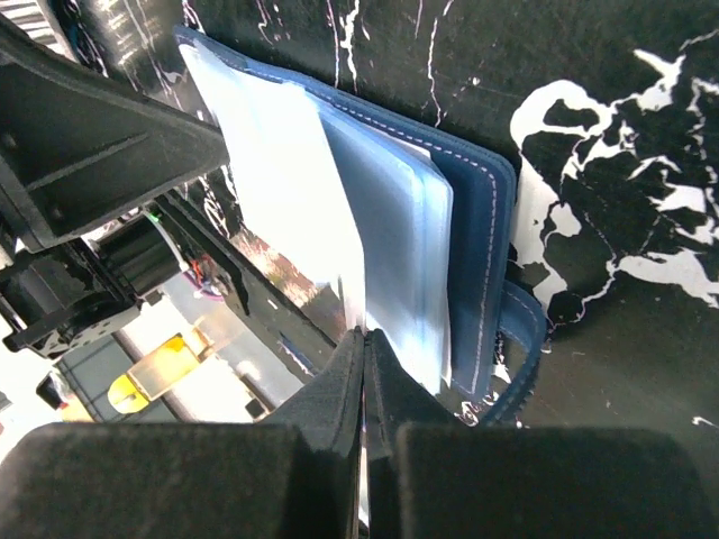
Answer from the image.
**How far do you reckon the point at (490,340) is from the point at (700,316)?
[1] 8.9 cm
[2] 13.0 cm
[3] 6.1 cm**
3

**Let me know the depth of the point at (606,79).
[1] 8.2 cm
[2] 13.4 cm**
1

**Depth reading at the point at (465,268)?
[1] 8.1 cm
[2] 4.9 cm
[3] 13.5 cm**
3

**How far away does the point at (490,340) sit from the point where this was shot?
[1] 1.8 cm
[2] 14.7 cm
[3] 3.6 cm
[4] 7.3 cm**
2

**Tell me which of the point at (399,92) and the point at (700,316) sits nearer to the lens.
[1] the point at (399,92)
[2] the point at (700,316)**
2

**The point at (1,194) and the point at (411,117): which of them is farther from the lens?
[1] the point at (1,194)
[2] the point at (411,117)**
1

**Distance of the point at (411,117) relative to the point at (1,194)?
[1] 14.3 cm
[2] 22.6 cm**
1

